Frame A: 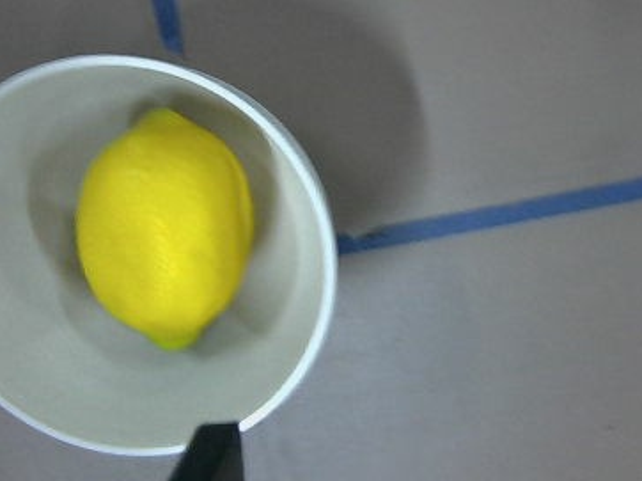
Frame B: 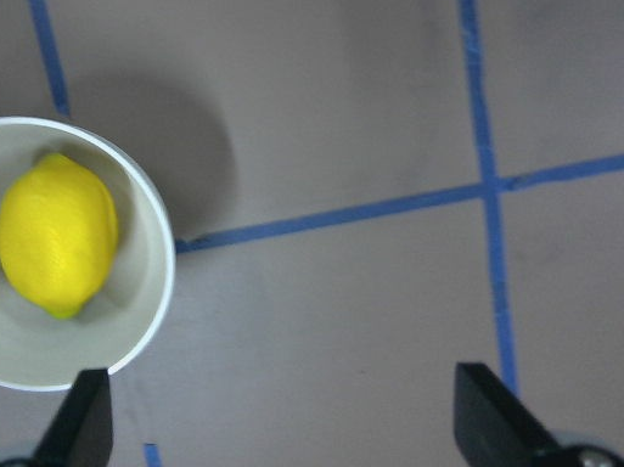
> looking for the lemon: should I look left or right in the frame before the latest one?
left
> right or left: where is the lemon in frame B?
left
